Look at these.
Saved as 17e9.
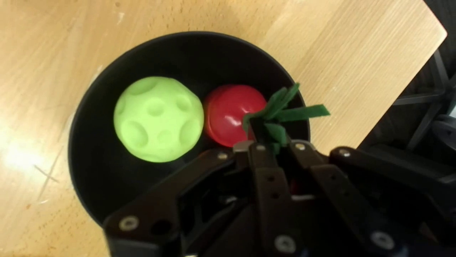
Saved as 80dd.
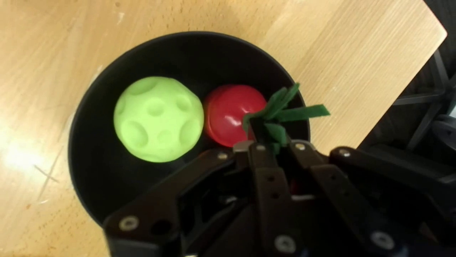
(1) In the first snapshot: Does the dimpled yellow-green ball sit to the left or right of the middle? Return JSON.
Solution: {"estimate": "left"}
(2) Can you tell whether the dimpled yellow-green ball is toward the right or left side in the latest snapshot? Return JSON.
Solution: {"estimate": "left"}
